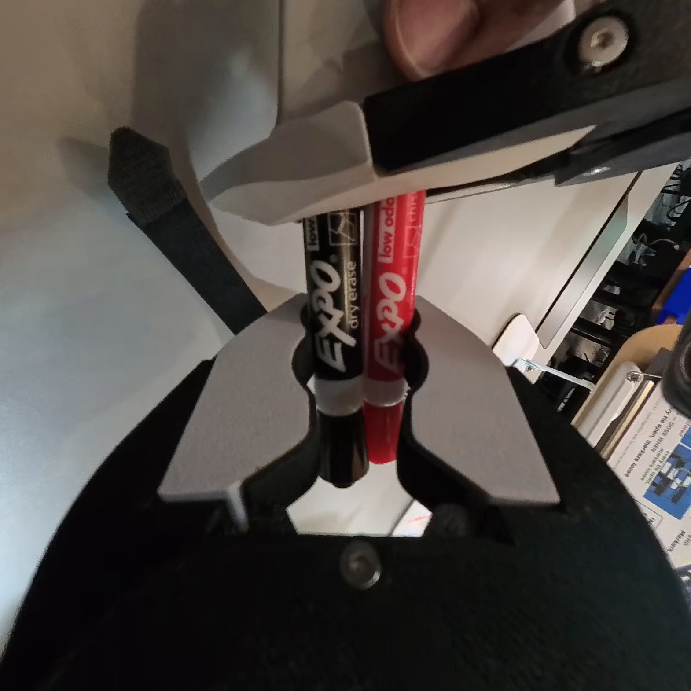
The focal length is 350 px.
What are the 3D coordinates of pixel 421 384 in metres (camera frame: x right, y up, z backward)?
(0.020, -0.009, -0.090)

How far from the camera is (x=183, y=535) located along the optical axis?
6.1 centimetres

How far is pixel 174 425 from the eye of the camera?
3.11 inches

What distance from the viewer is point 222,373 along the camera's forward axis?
0.092m

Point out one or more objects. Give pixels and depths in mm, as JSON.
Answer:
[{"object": "white table", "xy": [53, 308], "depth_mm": 142}, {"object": "black strap", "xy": [176, 230], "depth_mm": 147}, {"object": "black marker", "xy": [334, 336], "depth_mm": 107}]

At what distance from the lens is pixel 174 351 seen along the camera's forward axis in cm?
18.2

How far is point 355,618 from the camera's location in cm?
4.8

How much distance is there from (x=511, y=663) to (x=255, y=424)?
0.056m

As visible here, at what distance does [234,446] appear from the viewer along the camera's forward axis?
0.074m

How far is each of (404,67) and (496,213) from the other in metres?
0.280

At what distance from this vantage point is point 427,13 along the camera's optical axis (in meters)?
0.059

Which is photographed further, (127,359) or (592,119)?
(127,359)

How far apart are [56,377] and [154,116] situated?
0.113 metres

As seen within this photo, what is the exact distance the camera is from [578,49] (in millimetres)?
48

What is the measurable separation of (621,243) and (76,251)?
78.1 centimetres

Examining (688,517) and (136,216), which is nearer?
(136,216)

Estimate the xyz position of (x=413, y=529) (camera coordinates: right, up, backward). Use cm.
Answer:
(11.1, -29.3, -59.6)

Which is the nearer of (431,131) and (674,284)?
(431,131)
